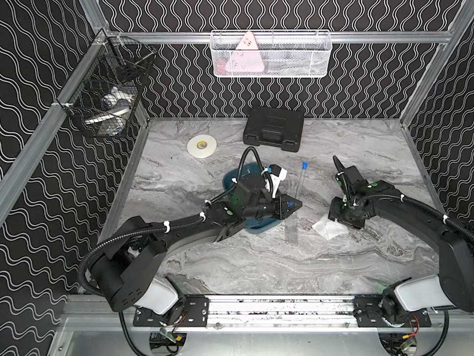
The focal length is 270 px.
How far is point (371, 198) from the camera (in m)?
0.629
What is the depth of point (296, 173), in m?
1.065
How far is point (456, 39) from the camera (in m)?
0.939
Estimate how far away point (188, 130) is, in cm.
119.2
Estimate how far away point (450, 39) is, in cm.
94.2
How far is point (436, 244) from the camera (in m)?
0.484
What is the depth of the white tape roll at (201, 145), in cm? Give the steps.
True span ≈ 11.5 cm
Opposite edges: (191, 155), (211, 135)
Apparent span = √((211 - 191)² + (155 - 135)²) = 28 px
Depth = focal length · true span / apparent span = 270 · 11.5 / 28 = 110.9 cm
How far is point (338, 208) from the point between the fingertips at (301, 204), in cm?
11.6
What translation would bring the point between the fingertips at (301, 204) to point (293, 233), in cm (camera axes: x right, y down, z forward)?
-1.0, 11.8, 10.2
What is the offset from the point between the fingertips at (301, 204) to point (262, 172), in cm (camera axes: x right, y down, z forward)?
-11.3, -9.7, -5.1
